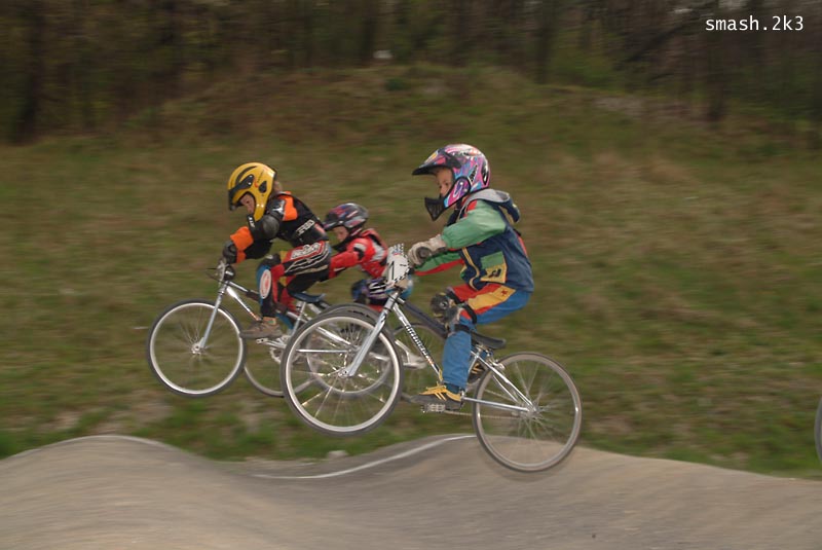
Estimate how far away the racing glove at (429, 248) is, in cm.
453.0
